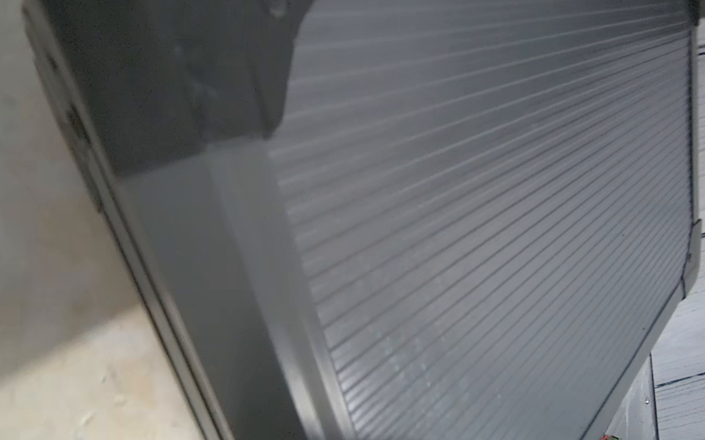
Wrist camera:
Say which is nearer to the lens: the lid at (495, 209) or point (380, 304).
point (380, 304)
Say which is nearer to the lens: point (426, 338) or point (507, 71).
point (426, 338)
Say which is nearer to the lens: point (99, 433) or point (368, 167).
point (368, 167)
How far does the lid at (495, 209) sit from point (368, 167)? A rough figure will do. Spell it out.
two inches
